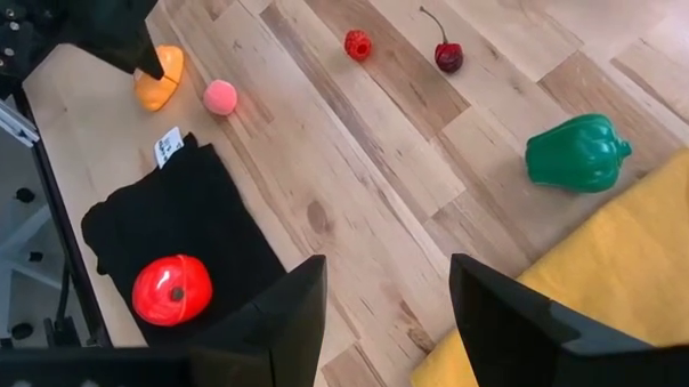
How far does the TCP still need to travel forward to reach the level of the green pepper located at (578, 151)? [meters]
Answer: 0.123
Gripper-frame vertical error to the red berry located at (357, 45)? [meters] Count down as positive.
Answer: -0.074
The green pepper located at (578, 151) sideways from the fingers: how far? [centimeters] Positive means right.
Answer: 12.1
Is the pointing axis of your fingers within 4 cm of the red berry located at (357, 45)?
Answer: No
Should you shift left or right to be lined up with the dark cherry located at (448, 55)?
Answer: right
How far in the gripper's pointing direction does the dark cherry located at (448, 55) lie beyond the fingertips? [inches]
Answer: 8.5
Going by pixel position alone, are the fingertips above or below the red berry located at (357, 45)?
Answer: Below
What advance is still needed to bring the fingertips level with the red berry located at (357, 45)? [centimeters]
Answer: 24.7
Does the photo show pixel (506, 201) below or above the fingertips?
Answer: Above
